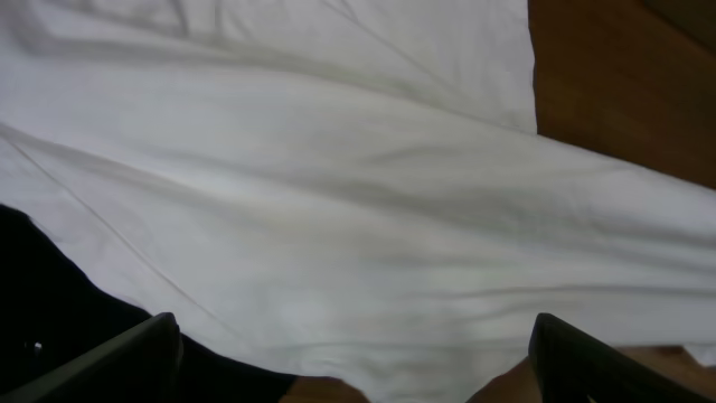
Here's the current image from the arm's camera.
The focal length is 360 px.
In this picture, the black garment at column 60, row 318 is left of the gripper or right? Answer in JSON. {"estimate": "left"}
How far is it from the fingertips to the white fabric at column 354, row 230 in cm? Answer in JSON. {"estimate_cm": 17.8}
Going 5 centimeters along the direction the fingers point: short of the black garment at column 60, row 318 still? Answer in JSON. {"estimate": true}
